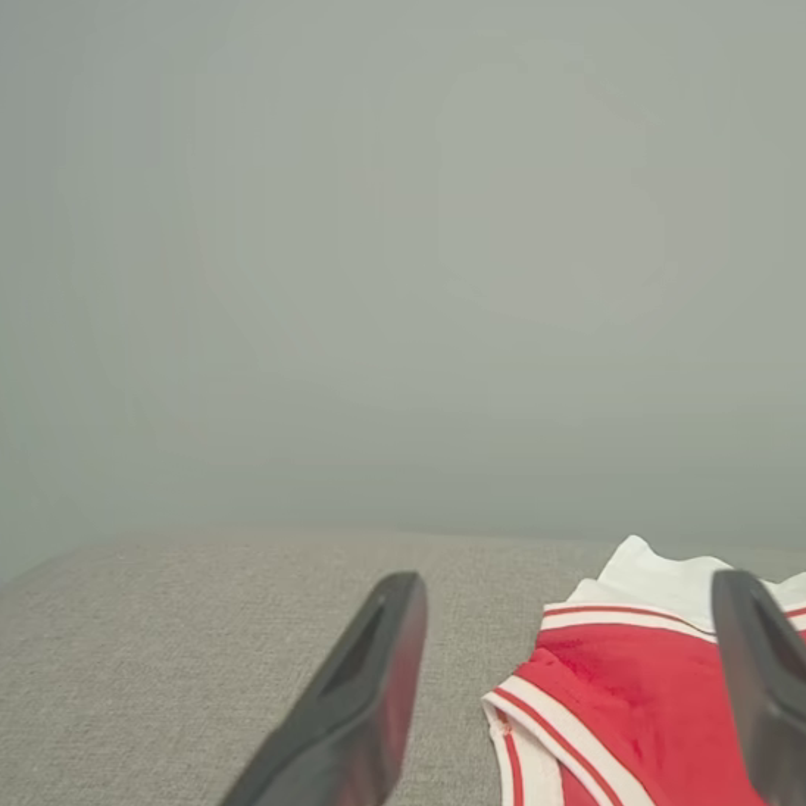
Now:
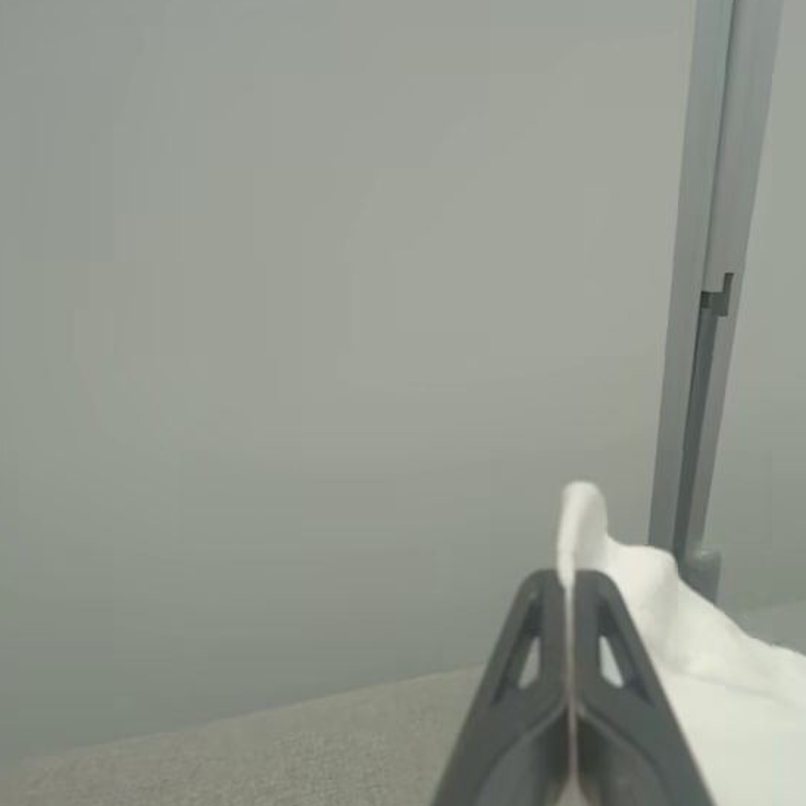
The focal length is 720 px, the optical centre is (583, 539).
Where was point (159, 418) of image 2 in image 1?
[498, 347]
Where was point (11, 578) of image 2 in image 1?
[379, 445]
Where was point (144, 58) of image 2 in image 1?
[543, 92]
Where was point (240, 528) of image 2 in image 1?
[533, 439]
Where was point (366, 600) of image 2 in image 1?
[610, 515]
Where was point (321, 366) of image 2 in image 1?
[616, 324]
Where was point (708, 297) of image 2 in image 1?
out of view
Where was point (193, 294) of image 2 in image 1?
[540, 260]
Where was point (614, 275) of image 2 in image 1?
out of view
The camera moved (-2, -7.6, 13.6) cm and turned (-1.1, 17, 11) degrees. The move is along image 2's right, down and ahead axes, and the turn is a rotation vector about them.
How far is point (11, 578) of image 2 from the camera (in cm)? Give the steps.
Same point in image 1: (379, 445)
Lens distortion: too large to triangulate
Depth by eye ≈ 49.5 cm
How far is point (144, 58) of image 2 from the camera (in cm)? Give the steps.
Same point in image 1: (543, 92)
Lens distortion: too large to triangulate
Depth by eye ≈ 40.1 cm
